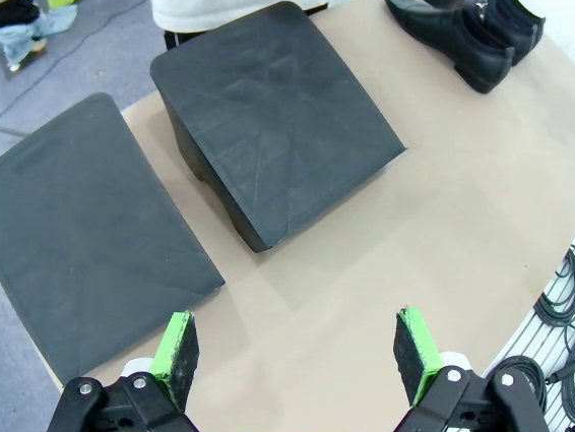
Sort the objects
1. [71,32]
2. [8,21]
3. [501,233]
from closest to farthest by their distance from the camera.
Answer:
1. [501,233]
2. [8,21]
3. [71,32]

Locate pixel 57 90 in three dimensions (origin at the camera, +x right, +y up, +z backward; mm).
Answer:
(-1121, 610, -1473)

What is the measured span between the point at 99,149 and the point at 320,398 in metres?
0.37

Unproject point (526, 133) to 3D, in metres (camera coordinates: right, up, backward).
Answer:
(0.429, 0.147, -0.549)

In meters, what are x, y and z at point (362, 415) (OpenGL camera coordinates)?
(0.088, -0.233, -0.381)

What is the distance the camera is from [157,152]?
18.33 inches

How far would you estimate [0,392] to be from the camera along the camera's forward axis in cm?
99.2

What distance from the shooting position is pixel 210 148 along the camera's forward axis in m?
0.38

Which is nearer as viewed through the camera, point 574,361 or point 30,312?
point 30,312

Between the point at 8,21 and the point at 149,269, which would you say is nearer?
the point at 149,269

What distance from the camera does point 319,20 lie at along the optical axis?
0.58 meters

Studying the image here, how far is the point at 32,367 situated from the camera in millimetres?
1052

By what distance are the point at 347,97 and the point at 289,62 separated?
8.3 cm

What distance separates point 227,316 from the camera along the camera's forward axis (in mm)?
407

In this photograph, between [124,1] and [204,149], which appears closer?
[204,149]

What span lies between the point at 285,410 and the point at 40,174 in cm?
37.4

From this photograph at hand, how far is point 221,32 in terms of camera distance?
398 mm

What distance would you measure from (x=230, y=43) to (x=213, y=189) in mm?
176

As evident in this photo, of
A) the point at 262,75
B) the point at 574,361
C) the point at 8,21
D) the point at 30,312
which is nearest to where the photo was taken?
the point at 30,312

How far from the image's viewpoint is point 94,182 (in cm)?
34.0

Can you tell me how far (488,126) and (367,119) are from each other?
0.27 meters

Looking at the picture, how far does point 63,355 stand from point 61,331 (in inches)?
0.99

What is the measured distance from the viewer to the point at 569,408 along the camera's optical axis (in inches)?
20.46
